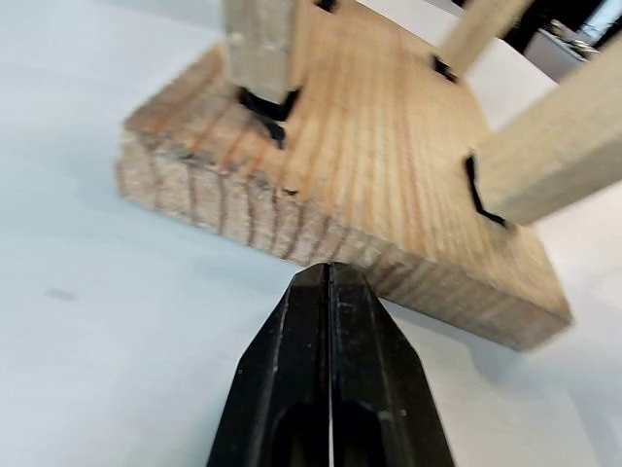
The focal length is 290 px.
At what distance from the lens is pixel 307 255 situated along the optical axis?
95 millimetres

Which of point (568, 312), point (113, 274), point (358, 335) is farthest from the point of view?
point (568, 312)

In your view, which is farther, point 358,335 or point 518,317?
point 518,317

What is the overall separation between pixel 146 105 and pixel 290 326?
0.245ft

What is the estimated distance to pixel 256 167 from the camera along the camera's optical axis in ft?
0.28

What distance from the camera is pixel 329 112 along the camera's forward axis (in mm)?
116

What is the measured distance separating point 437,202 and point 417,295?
1.42 inches

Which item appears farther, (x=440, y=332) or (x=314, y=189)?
(x=440, y=332)

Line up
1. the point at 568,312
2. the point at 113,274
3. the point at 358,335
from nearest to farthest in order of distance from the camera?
the point at 358,335 → the point at 113,274 → the point at 568,312

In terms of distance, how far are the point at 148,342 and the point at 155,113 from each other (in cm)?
6.3

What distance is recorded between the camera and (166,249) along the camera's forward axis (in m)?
0.09

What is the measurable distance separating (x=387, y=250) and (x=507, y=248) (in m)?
0.06

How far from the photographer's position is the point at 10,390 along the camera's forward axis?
64 millimetres

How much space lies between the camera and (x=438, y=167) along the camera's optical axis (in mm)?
125

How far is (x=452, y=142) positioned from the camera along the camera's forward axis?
0.478 ft

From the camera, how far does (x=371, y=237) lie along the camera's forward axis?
0.280ft

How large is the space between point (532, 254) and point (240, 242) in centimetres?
11.1

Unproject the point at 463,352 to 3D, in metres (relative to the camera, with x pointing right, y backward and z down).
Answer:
(0.052, -0.108, 0.036)

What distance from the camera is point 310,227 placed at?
0.285 ft

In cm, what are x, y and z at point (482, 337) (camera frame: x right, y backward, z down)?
(6.3, -11.6, 3.3)

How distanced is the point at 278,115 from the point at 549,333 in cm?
12.5

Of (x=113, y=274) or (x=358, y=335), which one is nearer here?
(x=358, y=335)

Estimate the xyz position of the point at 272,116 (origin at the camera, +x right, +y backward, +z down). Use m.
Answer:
(-0.016, -0.095, -0.044)
